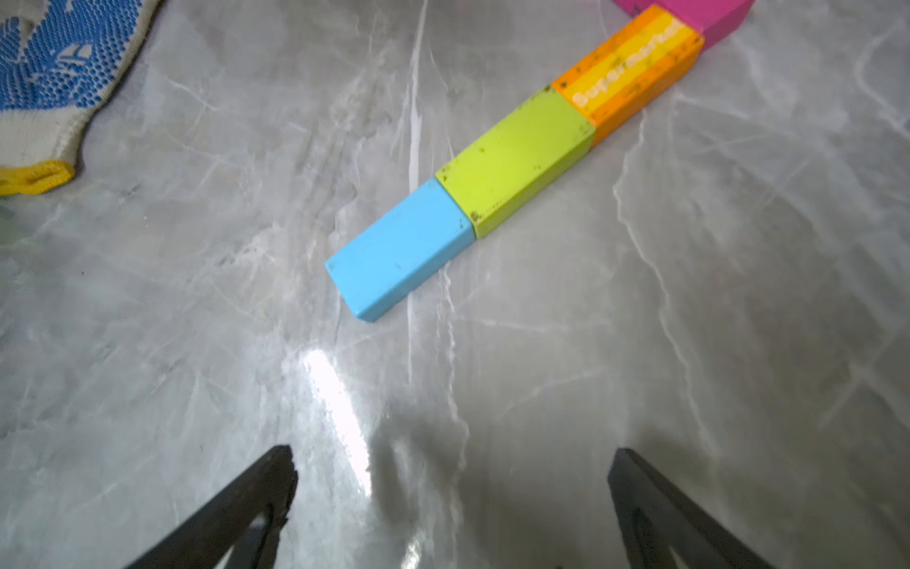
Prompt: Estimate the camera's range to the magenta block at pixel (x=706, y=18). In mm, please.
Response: 131 mm, roughly.

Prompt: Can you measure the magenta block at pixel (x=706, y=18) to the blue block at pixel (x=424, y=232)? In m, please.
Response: Just about 0.142 m.

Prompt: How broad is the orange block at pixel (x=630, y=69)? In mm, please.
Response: Maybe 30 mm.

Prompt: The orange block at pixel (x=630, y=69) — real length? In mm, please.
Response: Around 56 mm long.

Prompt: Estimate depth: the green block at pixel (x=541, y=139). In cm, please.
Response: Looks like 13.0 cm.

